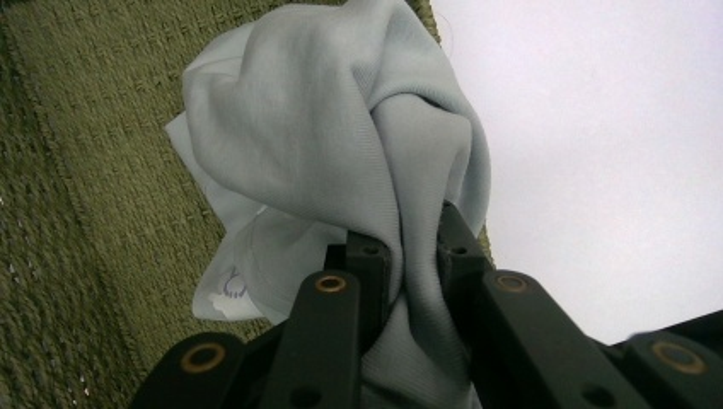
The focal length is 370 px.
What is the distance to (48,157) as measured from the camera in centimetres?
25.8

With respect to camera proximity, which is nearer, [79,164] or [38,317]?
[38,317]

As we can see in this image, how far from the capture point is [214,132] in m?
0.139

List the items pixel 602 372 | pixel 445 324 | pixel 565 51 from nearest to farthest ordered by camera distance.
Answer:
1. pixel 602 372
2. pixel 445 324
3. pixel 565 51

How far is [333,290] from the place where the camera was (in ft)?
0.238

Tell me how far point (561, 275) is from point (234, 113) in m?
0.297

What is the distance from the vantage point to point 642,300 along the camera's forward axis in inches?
12.65

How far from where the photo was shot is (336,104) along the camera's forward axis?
0.310 ft

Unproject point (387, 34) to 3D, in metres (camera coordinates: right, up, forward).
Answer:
(0.008, 0.052, 0.113)

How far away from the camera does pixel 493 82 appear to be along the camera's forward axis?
0.287 m

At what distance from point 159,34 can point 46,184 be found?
0.128 meters

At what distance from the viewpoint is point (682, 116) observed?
30.4cm

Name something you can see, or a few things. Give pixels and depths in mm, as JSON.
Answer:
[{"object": "pale grey cloth", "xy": [341, 145], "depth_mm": 93}]

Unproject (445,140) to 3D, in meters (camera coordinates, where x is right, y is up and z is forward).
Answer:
(0.023, 0.018, 0.102)

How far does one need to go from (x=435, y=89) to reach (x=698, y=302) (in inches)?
14.54

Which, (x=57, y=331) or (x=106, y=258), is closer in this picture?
(x=57, y=331)

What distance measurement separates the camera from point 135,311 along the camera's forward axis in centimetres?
28.2
